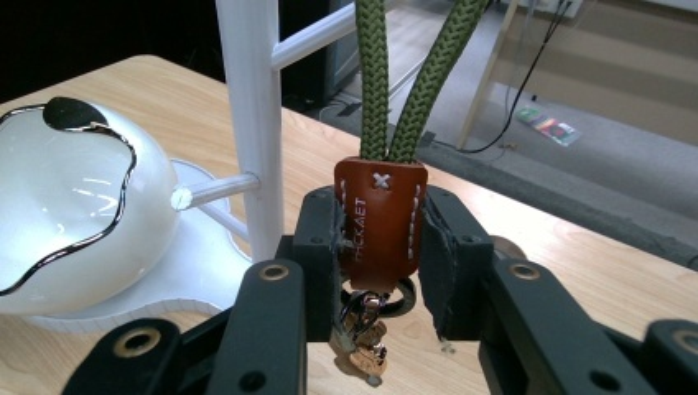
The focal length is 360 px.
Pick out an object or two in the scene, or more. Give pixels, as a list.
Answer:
- small clasp [362,329]

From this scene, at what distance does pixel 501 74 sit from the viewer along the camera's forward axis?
1284 millimetres

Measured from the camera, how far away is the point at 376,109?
9.1 cm

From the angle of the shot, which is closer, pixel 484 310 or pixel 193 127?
pixel 484 310

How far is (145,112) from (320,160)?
216 mm

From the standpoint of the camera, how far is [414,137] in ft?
0.305

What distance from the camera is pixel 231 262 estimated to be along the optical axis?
0.876ft

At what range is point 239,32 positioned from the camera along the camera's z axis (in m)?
0.116

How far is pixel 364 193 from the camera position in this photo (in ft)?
0.302

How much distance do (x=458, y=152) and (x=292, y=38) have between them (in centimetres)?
152.6

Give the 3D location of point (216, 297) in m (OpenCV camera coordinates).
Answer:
(-0.091, 0.068, 0.246)

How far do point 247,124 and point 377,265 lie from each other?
0.080 meters

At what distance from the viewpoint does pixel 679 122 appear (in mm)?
1132

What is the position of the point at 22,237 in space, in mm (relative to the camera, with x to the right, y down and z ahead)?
(-223, 27, 243)

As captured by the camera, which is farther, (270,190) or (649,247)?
(649,247)

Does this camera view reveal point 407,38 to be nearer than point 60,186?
No

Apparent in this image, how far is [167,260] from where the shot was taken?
26.2 centimetres

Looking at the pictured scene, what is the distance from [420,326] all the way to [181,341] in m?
0.225
